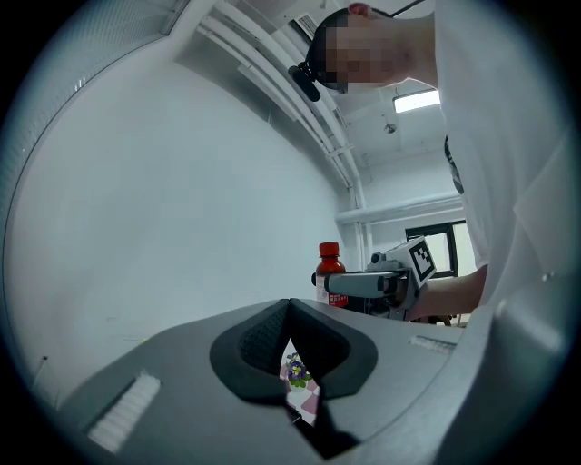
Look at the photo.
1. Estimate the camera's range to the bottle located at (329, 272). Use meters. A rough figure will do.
That's 0.18 meters.
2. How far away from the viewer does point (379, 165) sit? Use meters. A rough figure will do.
2.15 meters or so.
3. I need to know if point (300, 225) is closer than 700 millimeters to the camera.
No
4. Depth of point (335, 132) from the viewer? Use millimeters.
1336 millimeters, roughly.
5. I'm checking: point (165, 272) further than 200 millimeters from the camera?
Yes
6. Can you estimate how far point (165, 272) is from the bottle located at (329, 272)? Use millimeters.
Roughly 697 millimeters in a straight line.
